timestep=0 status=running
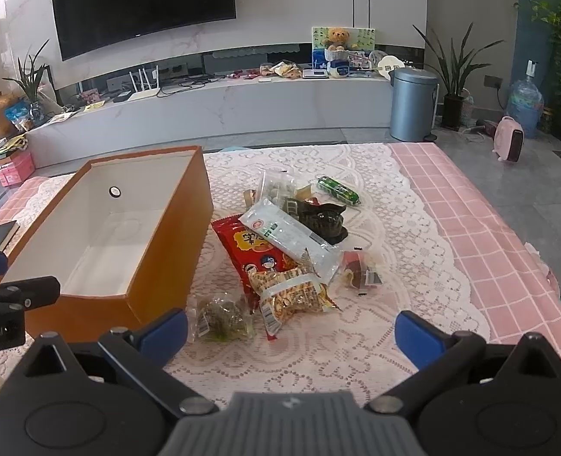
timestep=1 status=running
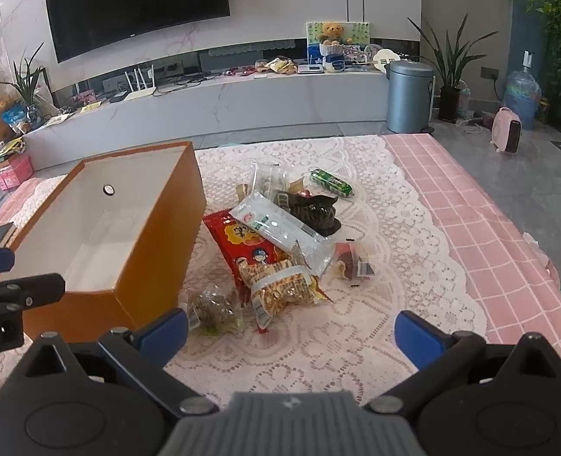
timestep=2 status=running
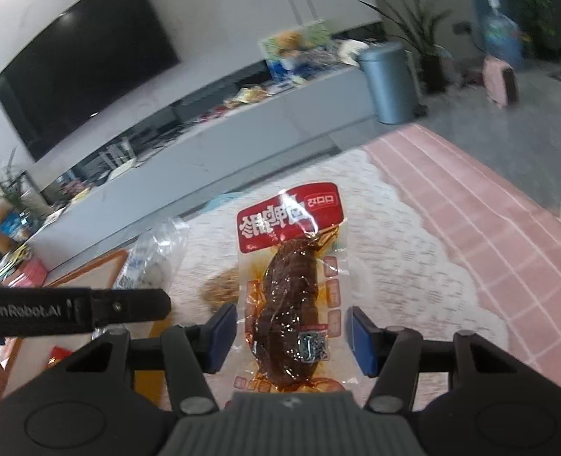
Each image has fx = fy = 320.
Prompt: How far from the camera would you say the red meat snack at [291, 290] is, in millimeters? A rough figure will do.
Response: 139 millimetres or so.

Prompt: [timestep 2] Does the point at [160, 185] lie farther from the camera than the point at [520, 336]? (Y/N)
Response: Y

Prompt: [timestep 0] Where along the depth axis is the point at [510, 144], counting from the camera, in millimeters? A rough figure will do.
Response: I'd say 1377 millimetres.

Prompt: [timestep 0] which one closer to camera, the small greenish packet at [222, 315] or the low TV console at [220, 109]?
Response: The small greenish packet is the nearer one.

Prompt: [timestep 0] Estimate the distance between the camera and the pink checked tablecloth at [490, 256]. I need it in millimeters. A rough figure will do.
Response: I'd say 405 millimetres.

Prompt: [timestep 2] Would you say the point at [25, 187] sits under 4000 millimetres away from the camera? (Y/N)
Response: Y

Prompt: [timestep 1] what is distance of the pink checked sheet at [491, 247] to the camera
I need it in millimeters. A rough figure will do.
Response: Maybe 397 millimetres.

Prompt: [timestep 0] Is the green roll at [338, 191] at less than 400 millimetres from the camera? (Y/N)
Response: N

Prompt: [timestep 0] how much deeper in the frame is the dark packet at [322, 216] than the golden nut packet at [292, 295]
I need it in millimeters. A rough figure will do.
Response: I'd say 99 millimetres.

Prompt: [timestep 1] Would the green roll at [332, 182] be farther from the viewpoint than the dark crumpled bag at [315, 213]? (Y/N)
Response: Y

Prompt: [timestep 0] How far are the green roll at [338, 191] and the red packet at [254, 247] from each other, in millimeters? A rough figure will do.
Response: It comes to 199 millimetres.

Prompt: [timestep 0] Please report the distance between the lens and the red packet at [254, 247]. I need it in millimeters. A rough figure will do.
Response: Maybe 399 millimetres.

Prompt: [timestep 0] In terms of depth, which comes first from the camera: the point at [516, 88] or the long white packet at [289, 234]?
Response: The long white packet at [289, 234] is the nearer one.

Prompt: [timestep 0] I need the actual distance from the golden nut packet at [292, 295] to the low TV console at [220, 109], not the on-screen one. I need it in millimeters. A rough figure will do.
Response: I get 1652 millimetres.

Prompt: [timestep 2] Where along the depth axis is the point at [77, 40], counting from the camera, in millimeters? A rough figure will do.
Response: About 1318 millimetres from the camera.

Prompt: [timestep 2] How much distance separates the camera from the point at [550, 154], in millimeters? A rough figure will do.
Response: The camera is 903 millimetres from the point at [550, 154].

